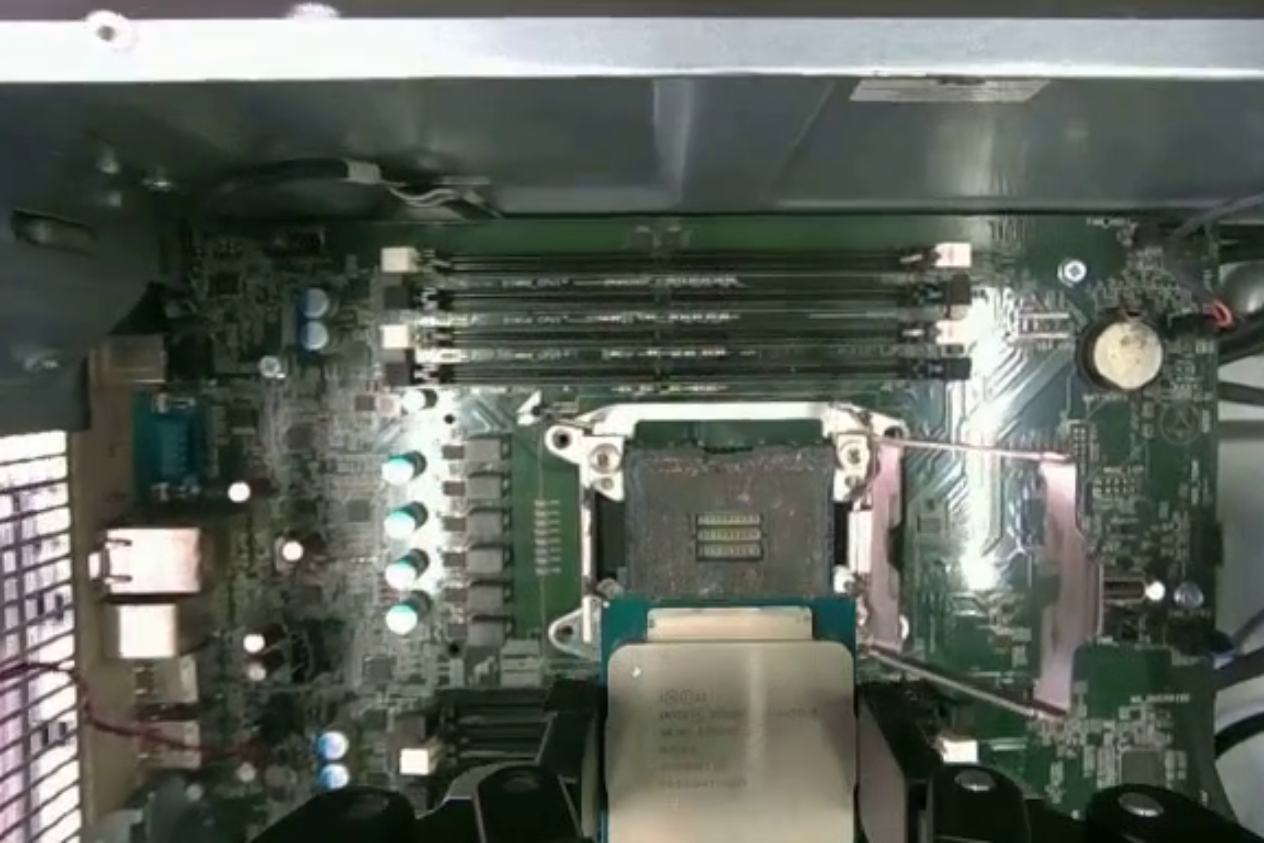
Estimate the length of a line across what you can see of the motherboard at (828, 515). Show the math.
Real span ≈ 30.0 cm
Edges: (121, 530), (1211, 507)
Span in pixels = √((1211 - 121)² + (530 - 507)²) = 1090 px
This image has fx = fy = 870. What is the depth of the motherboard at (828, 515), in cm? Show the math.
Distance = focal length · real span / span in pixels = 870 · 30.0 / 1090 = 23.9 cm
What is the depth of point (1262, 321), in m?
0.26
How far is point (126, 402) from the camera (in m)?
0.23
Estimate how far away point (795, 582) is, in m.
0.25
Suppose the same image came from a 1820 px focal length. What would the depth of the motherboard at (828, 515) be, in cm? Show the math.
Distance = focal length · real span / span in pixels = 1820 · 30.0 / 1090 = 50.1 cm
